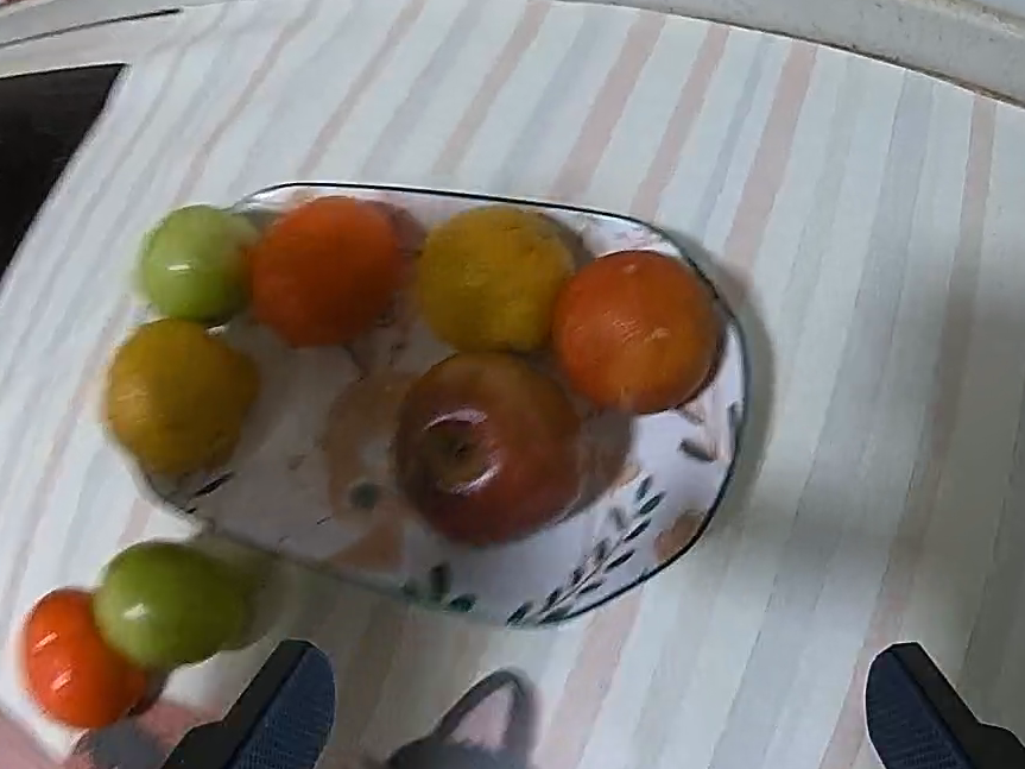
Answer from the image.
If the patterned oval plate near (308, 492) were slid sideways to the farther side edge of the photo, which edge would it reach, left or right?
right
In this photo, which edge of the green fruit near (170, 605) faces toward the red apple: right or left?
right
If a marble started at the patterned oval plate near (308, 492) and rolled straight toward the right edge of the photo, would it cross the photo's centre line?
yes
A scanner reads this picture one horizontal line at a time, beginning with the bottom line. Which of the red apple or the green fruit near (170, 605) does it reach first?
the green fruit
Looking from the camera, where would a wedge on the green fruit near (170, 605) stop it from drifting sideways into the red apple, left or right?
right
